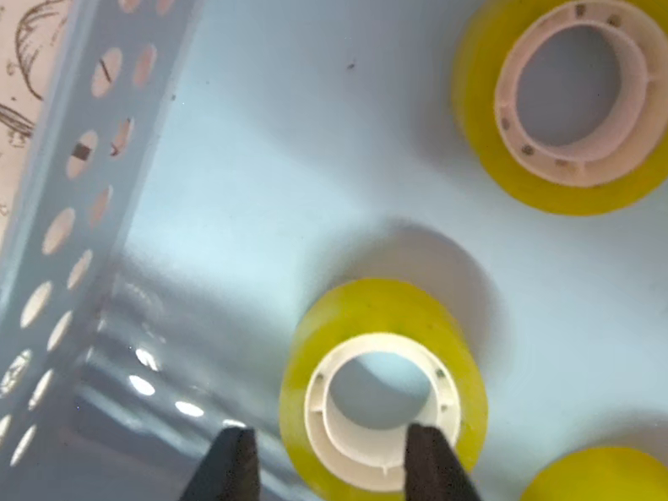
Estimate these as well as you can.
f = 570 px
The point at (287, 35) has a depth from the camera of 127 millimetres.
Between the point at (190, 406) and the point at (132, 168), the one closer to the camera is the point at (132, 168).
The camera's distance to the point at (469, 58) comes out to 115 millimetres.
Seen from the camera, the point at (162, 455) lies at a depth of 163 millimetres.
